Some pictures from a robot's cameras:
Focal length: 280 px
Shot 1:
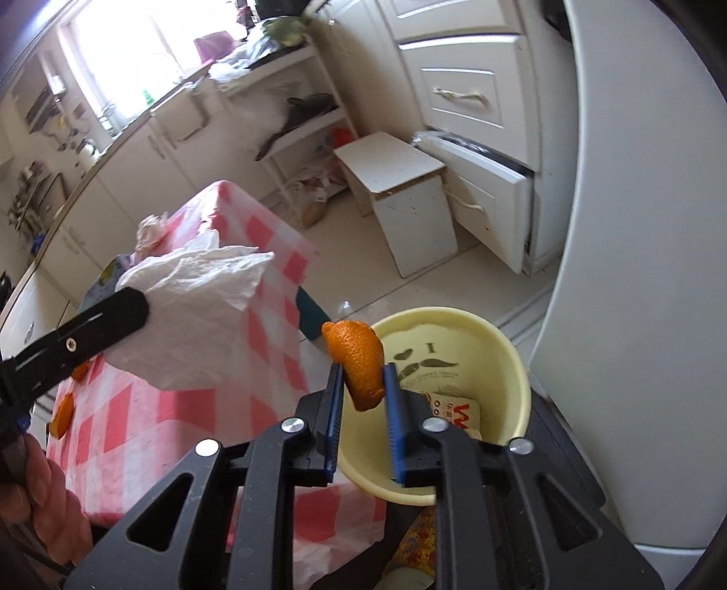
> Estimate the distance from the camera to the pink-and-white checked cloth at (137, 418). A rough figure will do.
14 cm
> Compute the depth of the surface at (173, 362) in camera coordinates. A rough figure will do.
10 cm
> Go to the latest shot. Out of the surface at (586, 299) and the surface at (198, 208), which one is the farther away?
the surface at (198, 208)
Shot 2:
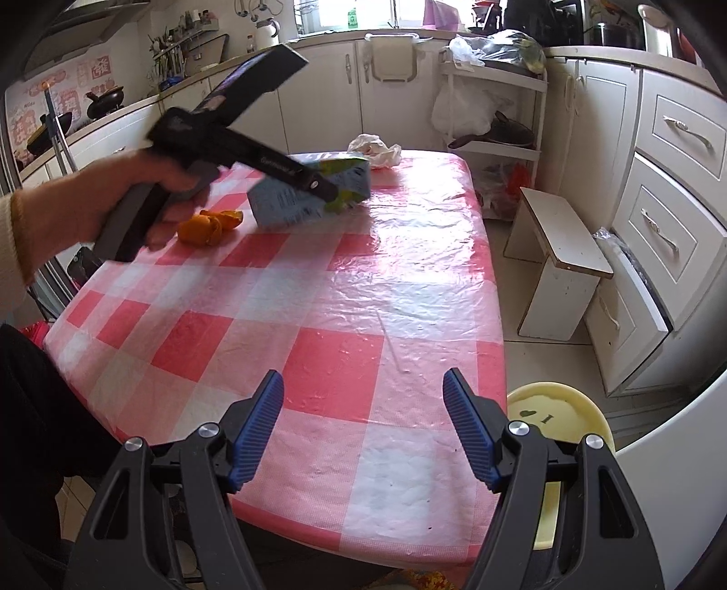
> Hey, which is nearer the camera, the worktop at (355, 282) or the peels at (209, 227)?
the worktop
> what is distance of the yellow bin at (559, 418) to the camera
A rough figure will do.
31 cm
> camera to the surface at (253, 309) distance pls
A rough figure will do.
19 cm
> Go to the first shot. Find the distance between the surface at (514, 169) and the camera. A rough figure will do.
37 cm
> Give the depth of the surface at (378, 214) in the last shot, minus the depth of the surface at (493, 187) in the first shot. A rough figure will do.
-14 cm
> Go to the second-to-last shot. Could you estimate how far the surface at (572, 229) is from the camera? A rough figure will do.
17 cm
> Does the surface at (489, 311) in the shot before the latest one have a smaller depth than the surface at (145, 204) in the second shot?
no
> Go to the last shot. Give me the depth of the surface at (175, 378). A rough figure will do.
15 cm
